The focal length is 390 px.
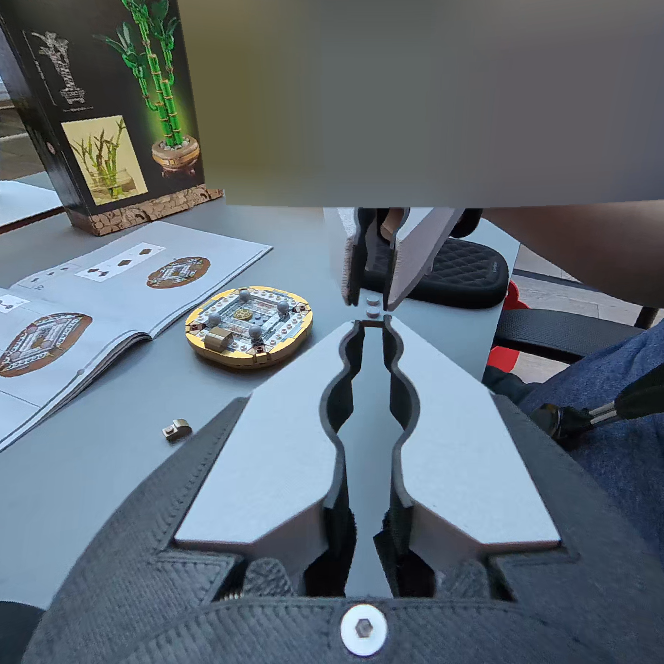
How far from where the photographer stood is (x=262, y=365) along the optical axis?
1.042ft

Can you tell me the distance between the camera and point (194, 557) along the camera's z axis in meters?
0.06

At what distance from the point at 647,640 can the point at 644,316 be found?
92.4 centimetres

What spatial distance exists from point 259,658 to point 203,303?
376 millimetres

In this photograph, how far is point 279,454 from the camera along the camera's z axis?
3.18 inches

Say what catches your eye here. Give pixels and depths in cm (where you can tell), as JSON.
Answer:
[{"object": "round gold-rimmed build", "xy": [248, 326], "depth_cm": 33.7}, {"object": "small grey plate", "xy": [373, 305]}, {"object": "open instruction booklet", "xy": [61, 320], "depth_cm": 35.2}]

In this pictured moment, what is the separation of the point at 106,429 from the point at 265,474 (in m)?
0.25

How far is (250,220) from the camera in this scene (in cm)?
56.4

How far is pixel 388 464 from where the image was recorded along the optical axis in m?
0.25

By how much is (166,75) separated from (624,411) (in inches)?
23.22

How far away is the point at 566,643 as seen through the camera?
43 mm

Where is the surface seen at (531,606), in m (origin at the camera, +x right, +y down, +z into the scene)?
(0.028, 0.039, 0.050)

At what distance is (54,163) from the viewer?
1.587ft

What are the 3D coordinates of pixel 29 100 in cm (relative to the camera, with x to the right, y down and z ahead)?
(-29.5, -22.6, 44.4)

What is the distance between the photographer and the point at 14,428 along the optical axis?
0.923 ft
